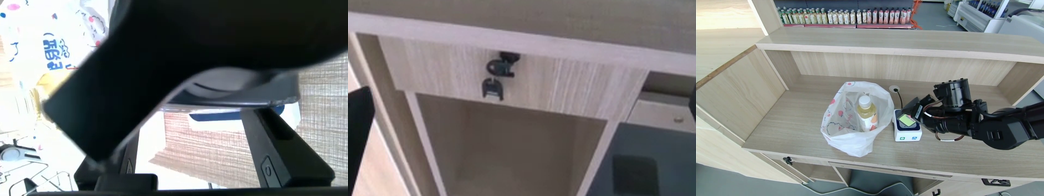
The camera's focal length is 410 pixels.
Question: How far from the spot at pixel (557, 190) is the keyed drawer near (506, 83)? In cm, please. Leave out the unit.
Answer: 46.6

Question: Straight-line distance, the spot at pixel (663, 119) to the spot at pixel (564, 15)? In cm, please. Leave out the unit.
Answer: 17.7

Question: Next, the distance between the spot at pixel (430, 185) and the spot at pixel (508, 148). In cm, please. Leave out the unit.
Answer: 18.6

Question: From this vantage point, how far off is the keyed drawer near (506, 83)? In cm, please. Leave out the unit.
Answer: 43.5

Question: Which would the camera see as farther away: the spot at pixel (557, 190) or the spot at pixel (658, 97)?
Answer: spot at pixel (557, 190)

